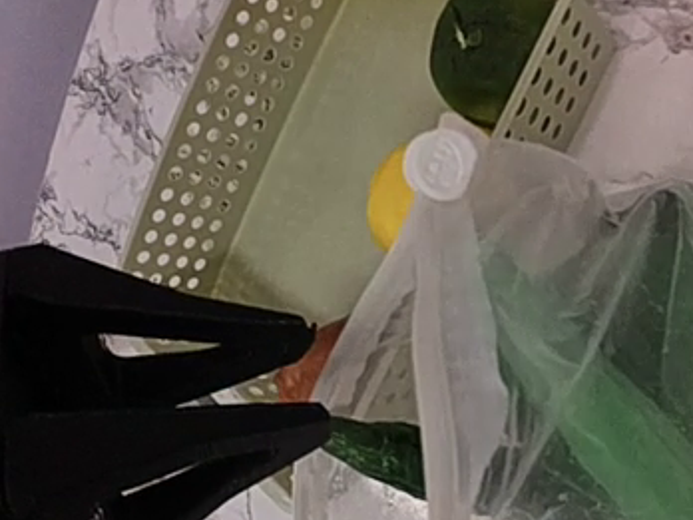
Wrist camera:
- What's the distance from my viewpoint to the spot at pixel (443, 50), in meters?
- 0.324 meters
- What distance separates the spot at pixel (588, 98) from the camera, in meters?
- 0.325 meters
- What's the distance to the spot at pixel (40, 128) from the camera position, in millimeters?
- 747 millimeters
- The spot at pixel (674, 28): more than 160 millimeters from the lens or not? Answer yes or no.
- Yes
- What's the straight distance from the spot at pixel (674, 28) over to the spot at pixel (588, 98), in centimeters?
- 5.8 centimeters
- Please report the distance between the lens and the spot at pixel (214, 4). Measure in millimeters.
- 528 millimeters
